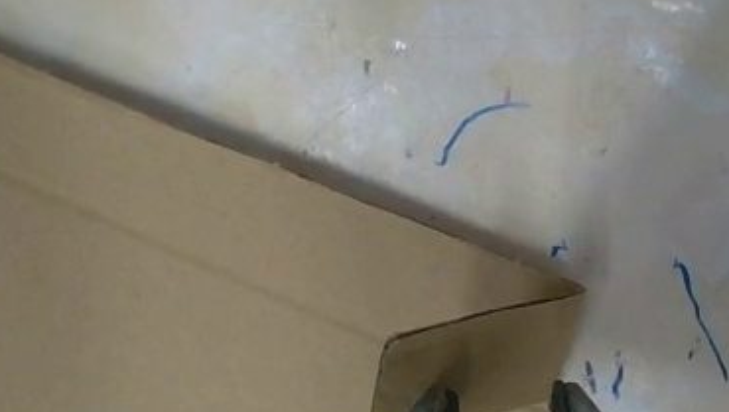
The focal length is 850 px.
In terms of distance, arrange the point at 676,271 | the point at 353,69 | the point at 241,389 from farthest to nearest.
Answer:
the point at 241,389, the point at 353,69, the point at 676,271

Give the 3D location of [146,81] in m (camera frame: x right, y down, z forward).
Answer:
(-0.044, -0.025, 0.191)

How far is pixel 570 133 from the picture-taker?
148 mm

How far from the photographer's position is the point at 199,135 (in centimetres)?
18.8

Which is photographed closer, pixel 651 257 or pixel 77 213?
pixel 651 257

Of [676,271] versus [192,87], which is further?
[192,87]

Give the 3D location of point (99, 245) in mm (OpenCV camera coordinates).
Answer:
(-58, 9, 205)

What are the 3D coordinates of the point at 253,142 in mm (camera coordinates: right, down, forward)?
(-22, -12, 182)

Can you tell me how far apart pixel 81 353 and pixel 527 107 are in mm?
126

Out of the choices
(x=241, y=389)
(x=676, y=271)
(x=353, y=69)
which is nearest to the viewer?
(x=676, y=271)

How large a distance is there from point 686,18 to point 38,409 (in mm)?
181

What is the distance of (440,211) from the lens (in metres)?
0.165

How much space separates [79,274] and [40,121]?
35mm

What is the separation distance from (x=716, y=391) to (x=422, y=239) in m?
0.063

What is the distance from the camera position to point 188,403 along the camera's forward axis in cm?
20.5

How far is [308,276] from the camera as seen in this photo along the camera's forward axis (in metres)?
0.182

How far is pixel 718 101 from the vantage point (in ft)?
0.441

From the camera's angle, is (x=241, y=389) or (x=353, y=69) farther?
(x=241, y=389)

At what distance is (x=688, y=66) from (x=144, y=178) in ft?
0.381

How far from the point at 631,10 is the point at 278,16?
68mm

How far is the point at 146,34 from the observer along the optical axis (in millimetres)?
188

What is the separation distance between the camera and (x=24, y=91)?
20.3cm

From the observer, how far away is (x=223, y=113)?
0.603 feet
